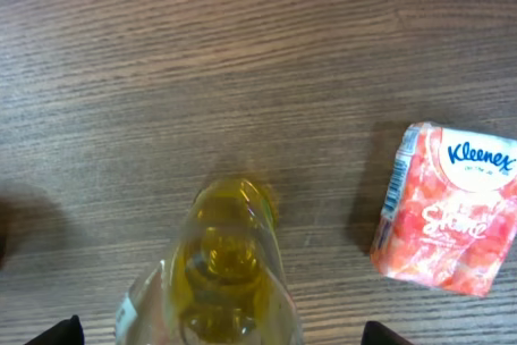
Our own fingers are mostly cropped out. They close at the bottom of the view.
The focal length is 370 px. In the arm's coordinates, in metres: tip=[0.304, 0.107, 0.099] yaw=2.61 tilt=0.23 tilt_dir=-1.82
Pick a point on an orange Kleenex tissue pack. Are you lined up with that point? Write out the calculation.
Orange Kleenex tissue pack: pixel (465, 179)
Spot straight below the gripper: (234, 225)
Error right in the picture ≈ 0.101 m
Error up in the picture ≈ 0.032 m
Picture right, in the arm's axes = (cos(yaw), sin(yaw)) = (cos(2.61), sin(2.61)) = (-0.862, 0.507)
Picture up, in the arm's axes = (-sin(yaw), cos(yaw)) = (-0.507, -0.862)
Move = error right × picture right + error up × picture up = 0.101 × (-0.862, 0.507) + 0.032 × (-0.507, -0.862) = (-0.103, 0.024) m
Target = tip + move = (0.304, 0.107) + (-0.103, 0.024) = (0.201, 0.131) m
Distance to move = √((-0.103)² + 0.024²) = 0.106 m
Lined up (within 0.02 m)? 0.106 ≥ 0.02, so no
